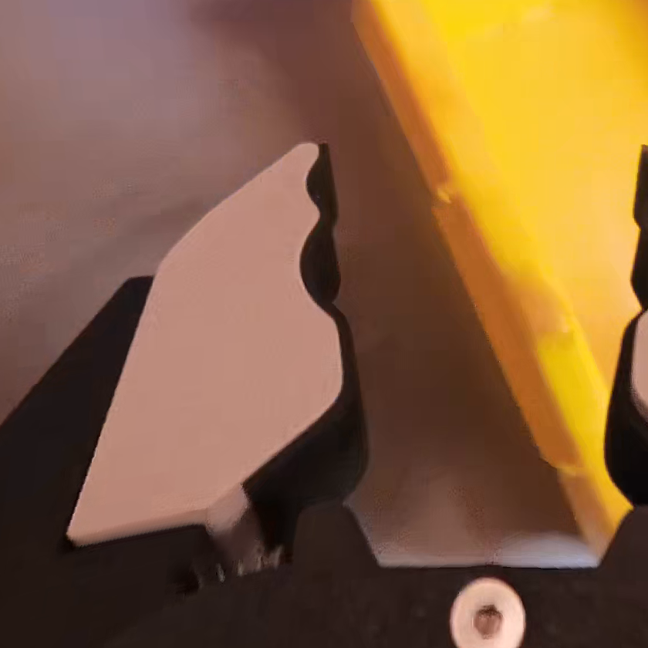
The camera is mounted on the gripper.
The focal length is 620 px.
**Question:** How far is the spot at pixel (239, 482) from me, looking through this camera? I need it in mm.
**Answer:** 73 mm or so.

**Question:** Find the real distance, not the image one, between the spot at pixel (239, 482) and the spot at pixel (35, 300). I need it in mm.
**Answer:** Just about 151 mm.

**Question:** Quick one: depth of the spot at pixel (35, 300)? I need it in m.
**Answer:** Close to 0.204 m.

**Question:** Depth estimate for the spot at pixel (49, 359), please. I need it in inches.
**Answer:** It's roughly 8.1 in from the lens.

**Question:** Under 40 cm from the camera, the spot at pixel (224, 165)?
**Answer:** Yes

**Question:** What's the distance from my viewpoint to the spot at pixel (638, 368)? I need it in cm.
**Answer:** 7.1 cm from the camera.

